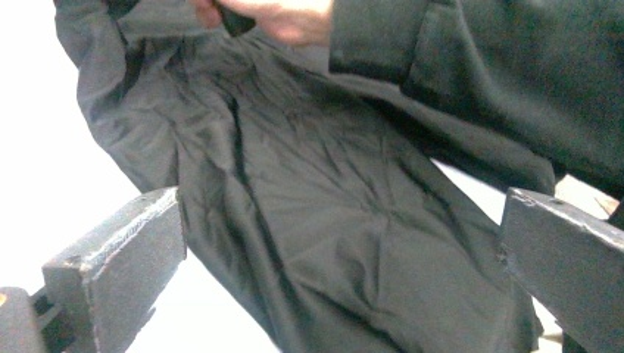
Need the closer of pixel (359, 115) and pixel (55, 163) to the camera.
Between pixel (55, 163) and pixel (359, 115), the nearer to the camera turns out to be pixel (55, 163).
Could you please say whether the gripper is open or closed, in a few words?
The gripper is open.
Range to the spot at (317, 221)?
Relative to the camera, the spot at (317, 221) sits at a depth of 191 millimeters.
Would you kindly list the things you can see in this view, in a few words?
Dark cloth, white surface, sleeved arm, hand, gripper jaws
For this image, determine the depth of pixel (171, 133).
Pixel (171, 133) sits 217 millimeters from the camera.
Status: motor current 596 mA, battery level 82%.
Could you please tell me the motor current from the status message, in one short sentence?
The motor current is 596 mA.
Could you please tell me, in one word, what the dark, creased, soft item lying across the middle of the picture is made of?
Fabric
